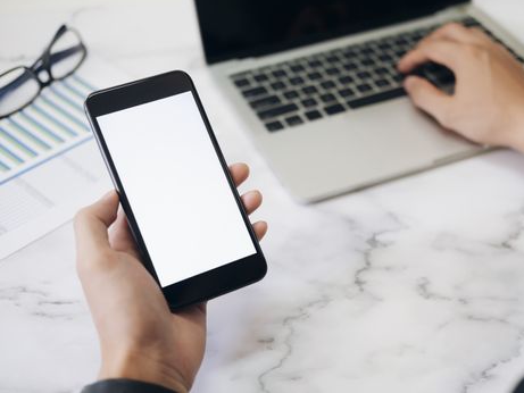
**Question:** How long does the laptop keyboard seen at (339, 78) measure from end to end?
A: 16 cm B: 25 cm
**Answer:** B

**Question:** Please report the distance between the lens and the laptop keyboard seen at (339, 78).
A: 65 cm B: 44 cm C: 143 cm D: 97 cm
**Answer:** D

